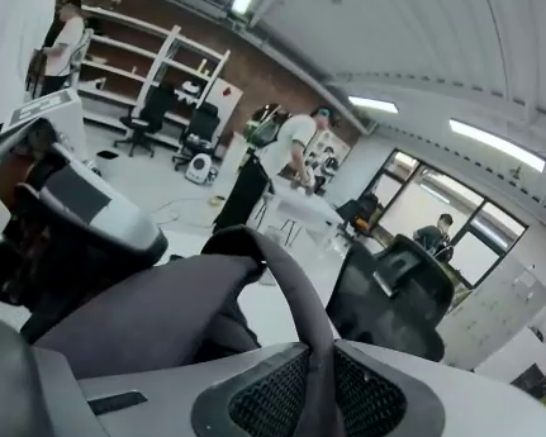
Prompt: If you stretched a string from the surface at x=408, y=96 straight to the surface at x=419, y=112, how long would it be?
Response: 1.3 feet.

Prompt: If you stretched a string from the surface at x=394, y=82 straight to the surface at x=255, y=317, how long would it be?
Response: 11.1 feet.

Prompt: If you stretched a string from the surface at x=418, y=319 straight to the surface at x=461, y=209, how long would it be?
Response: 12.7 feet.

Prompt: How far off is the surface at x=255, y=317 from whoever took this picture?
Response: 1.6 feet.

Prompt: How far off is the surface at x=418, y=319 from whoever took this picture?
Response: 1.3 feet.

